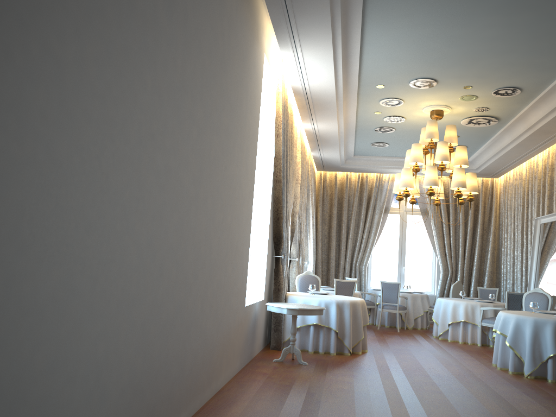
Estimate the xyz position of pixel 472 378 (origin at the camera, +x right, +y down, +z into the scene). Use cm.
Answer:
(257, 224, 637)

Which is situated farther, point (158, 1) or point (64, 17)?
point (158, 1)

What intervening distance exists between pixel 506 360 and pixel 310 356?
2908mm

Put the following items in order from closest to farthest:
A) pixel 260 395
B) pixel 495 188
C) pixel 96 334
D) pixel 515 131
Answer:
pixel 96 334
pixel 260 395
pixel 515 131
pixel 495 188

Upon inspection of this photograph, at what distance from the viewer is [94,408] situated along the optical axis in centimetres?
243

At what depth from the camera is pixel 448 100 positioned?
326 inches

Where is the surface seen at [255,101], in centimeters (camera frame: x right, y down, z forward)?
(-28, -132, 592)

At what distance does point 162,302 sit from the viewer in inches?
128

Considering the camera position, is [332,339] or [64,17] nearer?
[64,17]

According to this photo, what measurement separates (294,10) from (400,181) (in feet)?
13.4

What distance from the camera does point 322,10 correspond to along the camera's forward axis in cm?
520

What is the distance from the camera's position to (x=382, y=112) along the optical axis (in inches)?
362

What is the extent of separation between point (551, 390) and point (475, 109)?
15.8 feet

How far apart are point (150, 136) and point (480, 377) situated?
5.65 meters

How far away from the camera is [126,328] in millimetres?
2733

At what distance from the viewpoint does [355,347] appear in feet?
24.9

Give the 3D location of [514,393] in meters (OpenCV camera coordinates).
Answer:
(2.79, 2.18, 5.68)

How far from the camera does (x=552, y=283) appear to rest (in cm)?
883

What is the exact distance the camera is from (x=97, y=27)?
2.27 m

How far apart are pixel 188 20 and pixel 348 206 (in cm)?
1082

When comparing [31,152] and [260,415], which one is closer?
[31,152]

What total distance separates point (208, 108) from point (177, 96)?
0.72 meters

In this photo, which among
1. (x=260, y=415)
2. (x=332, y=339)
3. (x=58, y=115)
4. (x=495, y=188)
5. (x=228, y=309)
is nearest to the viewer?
(x=58, y=115)
